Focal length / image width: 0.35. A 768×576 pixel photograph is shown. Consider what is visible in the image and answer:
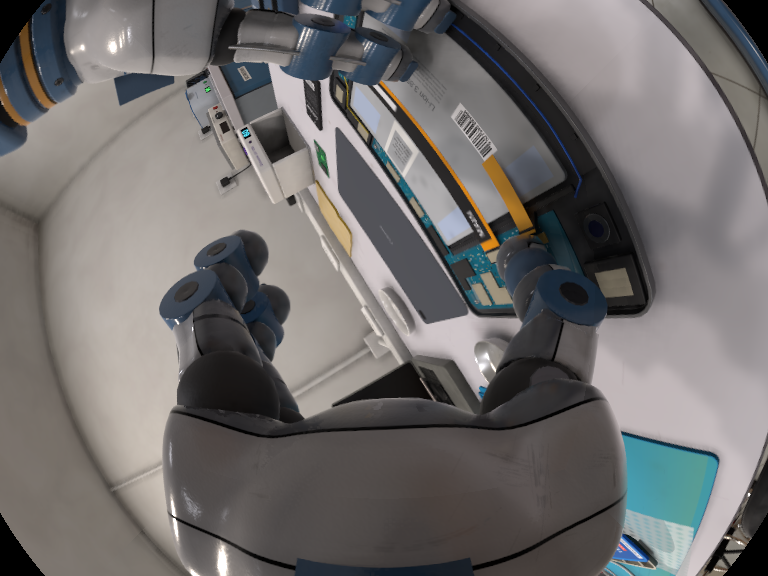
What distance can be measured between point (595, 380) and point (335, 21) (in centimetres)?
22.0

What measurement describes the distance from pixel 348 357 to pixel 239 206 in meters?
0.760

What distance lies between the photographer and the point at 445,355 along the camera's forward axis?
14.58 inches

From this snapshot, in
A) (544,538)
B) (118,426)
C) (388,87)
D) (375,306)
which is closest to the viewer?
(544,538)

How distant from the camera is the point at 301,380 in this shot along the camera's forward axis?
91.6 cm

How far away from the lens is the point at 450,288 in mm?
237

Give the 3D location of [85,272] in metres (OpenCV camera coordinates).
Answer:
(-1.592, -0.083, 0.783)

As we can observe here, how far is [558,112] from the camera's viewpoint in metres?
0.065

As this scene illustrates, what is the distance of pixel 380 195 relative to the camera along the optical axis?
10.23 inches

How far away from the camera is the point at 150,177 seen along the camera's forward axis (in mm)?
916

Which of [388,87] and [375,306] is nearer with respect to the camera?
[388,87]

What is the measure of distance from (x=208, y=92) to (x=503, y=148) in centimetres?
117.3

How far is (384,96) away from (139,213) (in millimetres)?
1425

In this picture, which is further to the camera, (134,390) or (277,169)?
(134,390)

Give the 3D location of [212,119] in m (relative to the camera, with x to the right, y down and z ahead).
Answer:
(-0.573, -0.563, 0.643)

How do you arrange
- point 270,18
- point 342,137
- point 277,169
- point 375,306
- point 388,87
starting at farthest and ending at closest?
point 375,306 → point 277,169 → point 342,137 → point 388,87 → point 270,18

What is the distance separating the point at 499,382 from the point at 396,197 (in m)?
0.205

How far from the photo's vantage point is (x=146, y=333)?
82.7cm

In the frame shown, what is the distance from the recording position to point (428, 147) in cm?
14.2

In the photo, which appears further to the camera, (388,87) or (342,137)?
(342,137)

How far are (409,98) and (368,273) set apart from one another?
0.424 meters

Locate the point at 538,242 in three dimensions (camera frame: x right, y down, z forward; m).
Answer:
(0.065, -0.019, 0.098)

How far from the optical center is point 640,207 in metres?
0.059
